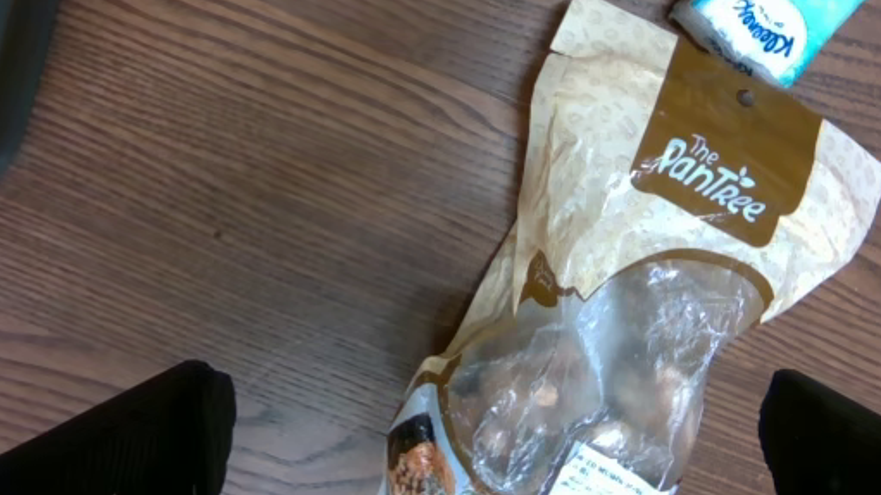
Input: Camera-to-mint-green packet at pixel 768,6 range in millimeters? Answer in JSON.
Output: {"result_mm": 209}
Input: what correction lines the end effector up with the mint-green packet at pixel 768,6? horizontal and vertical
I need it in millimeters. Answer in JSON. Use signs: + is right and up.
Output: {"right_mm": 104, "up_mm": 44}
